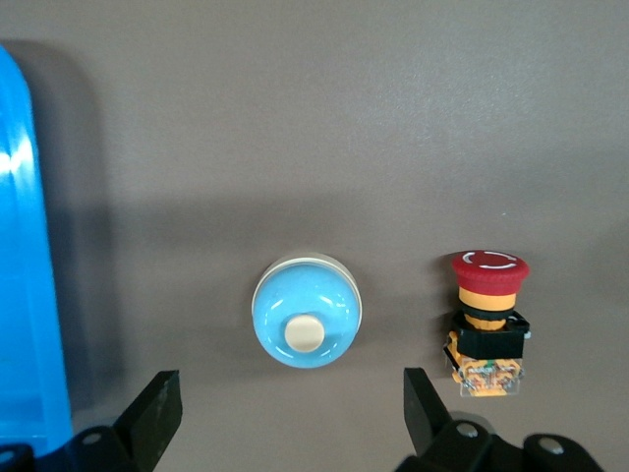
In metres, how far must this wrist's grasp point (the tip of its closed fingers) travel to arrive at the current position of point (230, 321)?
0.08

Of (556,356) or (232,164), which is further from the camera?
(556,356)

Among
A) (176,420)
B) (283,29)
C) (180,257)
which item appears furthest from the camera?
(180,257)

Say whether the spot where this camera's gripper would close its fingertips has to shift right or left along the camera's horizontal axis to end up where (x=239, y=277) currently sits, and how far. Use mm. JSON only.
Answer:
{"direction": "left", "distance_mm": 35}

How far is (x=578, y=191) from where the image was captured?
217 mm

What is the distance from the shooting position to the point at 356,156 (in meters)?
0.21

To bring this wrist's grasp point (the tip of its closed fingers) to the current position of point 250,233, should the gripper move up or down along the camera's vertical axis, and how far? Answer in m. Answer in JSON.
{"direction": "up", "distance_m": 0.062}

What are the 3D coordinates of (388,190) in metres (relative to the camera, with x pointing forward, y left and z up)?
(0.217, -0.041, 0.027)

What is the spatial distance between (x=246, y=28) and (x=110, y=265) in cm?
15.6

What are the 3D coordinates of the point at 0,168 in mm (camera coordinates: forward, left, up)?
(212, 178, 39)

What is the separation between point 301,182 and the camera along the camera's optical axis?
0.710 ft

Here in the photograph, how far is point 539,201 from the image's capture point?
218 mm

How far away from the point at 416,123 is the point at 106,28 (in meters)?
0.17

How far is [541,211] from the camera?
21.9 cm

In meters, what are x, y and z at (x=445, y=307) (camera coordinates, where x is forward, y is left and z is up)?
(0.230, -0.078, -0.042)

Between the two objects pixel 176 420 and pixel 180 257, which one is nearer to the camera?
pixel 176 420

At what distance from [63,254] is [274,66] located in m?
0.17

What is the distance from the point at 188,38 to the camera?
202mm

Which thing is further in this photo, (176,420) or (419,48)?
(419,48)

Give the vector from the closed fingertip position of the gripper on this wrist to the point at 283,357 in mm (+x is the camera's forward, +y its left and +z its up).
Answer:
(38, 7, -4)

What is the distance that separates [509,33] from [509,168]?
0.07 meters

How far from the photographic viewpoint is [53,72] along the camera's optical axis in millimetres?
206

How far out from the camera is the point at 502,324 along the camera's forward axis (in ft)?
0.68

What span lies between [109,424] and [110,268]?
106 mm

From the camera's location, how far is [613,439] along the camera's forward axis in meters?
0.25

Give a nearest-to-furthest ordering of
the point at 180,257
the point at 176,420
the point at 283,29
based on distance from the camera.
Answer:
the point at 176,420 < the point at 283,29 < the point at 180,257

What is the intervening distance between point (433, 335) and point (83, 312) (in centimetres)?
21.6
